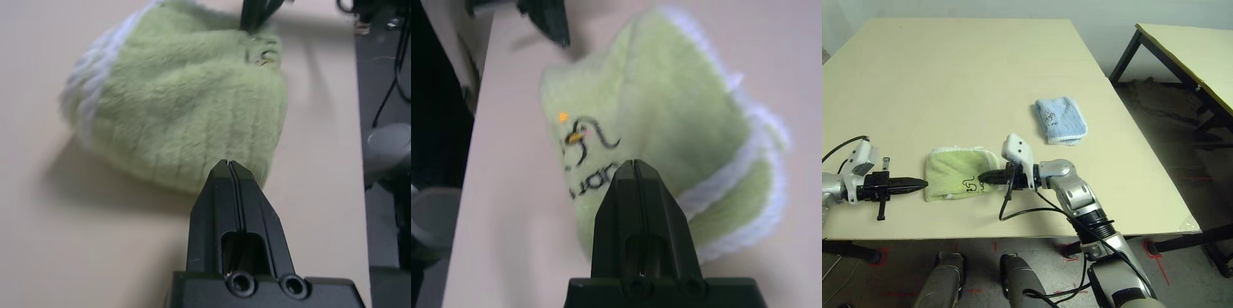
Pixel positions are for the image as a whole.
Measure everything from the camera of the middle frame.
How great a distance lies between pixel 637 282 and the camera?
2.45 inches

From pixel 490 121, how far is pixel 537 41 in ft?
0.41

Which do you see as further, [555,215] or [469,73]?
[469,73]

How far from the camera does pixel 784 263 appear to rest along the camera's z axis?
0.13 m

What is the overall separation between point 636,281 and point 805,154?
152 millimetres

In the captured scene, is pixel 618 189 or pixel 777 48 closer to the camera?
pixel 618 189

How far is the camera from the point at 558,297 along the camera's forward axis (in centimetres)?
13.8

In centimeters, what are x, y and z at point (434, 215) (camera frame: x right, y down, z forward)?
(-21.8, 7.6, 30.8)

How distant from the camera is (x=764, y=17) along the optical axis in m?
0.23

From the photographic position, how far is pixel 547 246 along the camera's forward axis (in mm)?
155

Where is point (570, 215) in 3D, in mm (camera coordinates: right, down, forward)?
(-27, 40, 164)

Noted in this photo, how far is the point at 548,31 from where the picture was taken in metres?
0.23

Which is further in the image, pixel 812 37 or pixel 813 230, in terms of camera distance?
pixel 812 37

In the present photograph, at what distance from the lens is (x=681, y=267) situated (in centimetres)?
7.1

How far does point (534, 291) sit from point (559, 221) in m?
0.04

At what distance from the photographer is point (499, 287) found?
14.5 centimetres

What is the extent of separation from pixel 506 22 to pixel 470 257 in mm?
301
